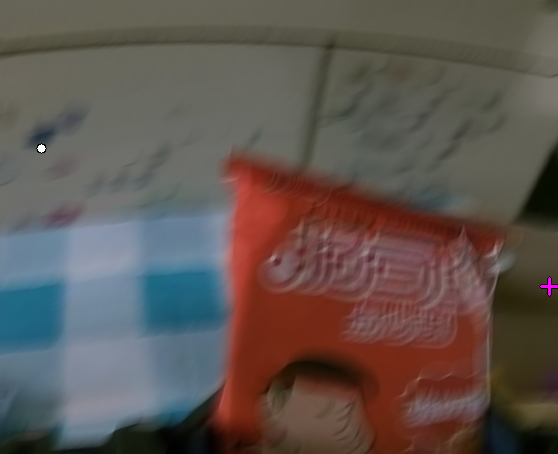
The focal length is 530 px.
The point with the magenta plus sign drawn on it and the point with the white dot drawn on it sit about 38.5 cm from each other.
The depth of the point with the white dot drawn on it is 35.1 cm.
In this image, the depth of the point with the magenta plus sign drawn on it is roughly 35.6 cm.
